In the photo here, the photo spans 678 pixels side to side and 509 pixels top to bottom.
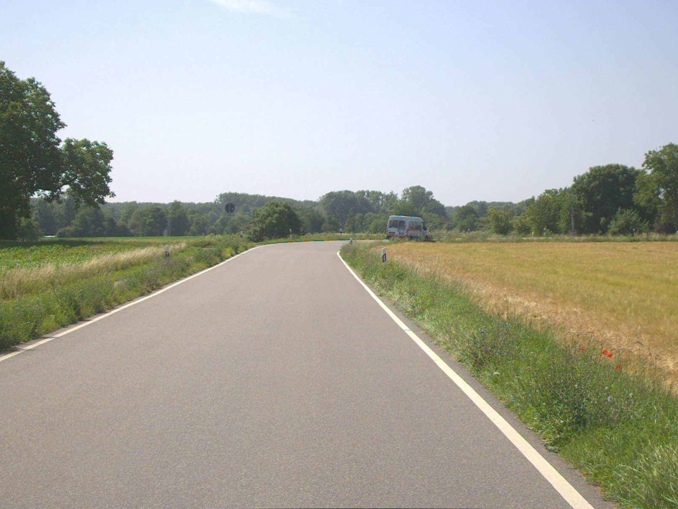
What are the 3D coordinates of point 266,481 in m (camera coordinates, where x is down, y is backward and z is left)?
(1.39, -8.98, 0.45)

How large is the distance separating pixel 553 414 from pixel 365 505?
332 centimetres

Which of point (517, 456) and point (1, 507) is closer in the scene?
point (1, 507)

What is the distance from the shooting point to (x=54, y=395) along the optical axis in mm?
13861

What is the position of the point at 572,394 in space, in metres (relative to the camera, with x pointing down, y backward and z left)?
(1.01, -10.59, -1.70)

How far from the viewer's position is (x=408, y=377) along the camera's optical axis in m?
15.4

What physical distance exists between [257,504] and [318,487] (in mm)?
636

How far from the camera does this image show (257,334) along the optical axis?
2135cm

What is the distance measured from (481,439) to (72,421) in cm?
341

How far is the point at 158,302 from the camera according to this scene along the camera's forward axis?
3073 cm

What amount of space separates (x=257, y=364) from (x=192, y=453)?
6.67 m

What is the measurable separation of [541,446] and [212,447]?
7.86ft

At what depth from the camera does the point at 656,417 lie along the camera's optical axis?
31.8 ft

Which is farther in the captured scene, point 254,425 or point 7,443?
point 254,425

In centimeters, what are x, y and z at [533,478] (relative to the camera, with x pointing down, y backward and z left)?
(140, -915, -123)

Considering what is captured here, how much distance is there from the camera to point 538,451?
1034 cm

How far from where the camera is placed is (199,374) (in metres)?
15.5

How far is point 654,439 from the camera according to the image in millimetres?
8974

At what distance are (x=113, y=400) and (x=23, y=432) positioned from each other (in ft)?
6.80

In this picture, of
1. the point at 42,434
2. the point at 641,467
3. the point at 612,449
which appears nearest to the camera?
the point at 641,467

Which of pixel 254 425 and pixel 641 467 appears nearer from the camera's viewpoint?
pixel 641 467

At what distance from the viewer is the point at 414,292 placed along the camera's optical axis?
31223 millimetres

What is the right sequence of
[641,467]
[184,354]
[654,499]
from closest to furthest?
[654,499], [641,467], [184,354]
